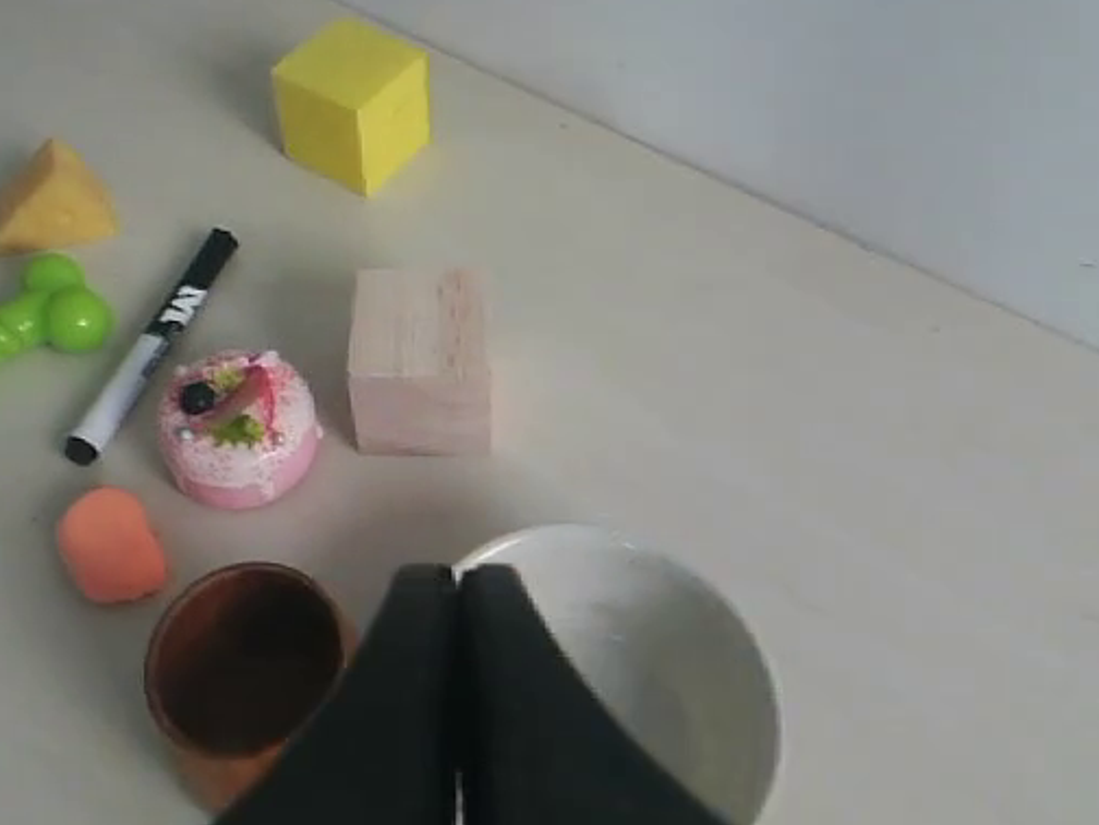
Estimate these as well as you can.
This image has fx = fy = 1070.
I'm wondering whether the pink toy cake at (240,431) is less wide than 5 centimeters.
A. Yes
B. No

B

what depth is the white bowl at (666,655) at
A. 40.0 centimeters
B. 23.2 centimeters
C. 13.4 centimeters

A

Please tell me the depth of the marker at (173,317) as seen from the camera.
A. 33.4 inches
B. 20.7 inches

B

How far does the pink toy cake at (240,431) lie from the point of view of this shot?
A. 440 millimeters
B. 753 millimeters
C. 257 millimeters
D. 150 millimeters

A

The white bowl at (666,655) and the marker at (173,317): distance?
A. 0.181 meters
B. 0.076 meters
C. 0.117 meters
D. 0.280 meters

D

